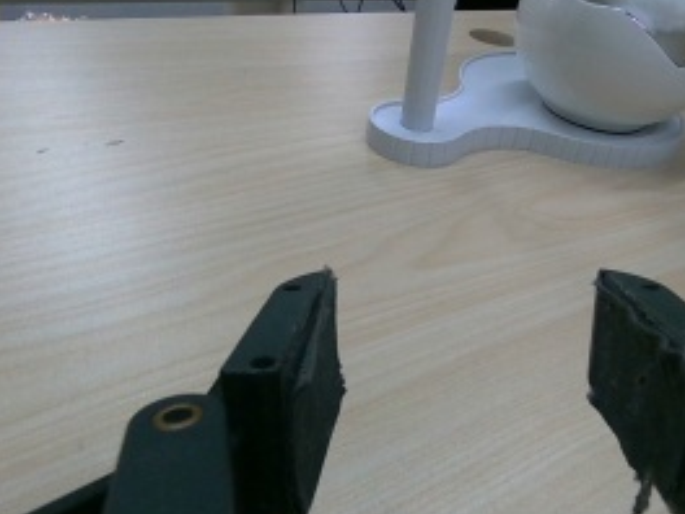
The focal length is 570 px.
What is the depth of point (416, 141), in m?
0.317
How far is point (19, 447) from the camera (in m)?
0.159
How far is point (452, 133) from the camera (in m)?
0.332
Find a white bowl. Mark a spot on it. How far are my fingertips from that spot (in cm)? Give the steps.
Where the fingertips would meet: pixel (468, 310), depth ≈ 11.4 cm
White bowl: pixel (616, 76), depth ≈ 32.5 cm
Ahead = object depth - fingertip depth = 32.5 - 11.4 = 21.1 cm
Right of the fingertips ≈ 10.4 cm
Down from the fingertips ≈ -12.1 cm
Distance = √(ahead² + right² + down²) = √(21.1² + 10.4² + (-12.1)²) = 26.5 cm
